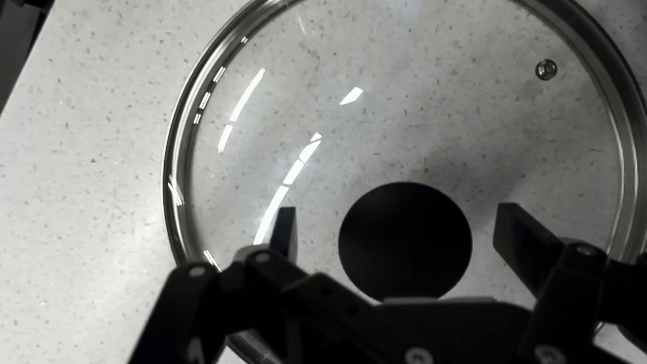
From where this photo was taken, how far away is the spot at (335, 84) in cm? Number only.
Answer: 21.4
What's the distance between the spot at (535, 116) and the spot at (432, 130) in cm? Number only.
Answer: 5.7
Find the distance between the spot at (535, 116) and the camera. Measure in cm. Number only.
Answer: 20.8
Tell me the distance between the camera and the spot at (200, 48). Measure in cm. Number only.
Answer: 21.7
